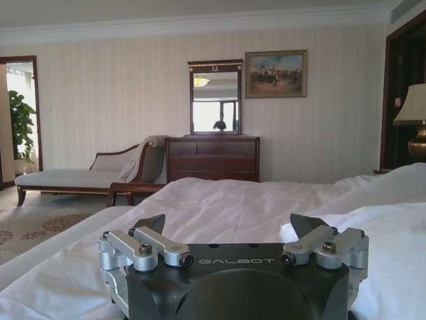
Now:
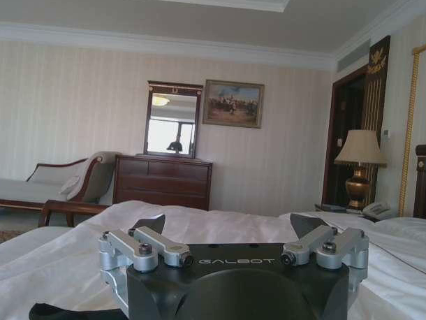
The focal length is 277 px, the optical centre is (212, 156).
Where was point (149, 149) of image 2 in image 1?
[195, 130]
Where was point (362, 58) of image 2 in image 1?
[422, 2]
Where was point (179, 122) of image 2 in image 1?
[221, 101]
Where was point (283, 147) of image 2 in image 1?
[333, 114]
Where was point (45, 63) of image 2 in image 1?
[92, 58]
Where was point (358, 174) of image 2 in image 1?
[423, 133]
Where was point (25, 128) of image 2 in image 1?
[83, 121]
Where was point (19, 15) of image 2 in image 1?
[65, 17]
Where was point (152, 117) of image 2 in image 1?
[195, 99]
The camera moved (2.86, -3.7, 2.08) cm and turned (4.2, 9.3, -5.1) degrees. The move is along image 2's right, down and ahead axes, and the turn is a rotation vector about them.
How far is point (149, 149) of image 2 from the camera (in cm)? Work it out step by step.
Match in image 1: (195, 130)
Lens distortion: small
Without the rotation = (195, 130) rotated by (-4.2, -9.3, 5.1) degrees = (151, 147)
Shift in x = 151 - 149 = 2 px, too small to triangulate
Estimated depth ≈ 360.4 cm
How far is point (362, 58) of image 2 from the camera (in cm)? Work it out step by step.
Match in image 1: (422, 2)
Lens distortion: small
Without the rotation = (422, 2) rotated by (-4.2, -9.3, 5.1) degrees = (363, 56)
Shift in y = 56 - 58 = -2 px, too small to triangulate
Estimated depth ≈ 297.0 cm
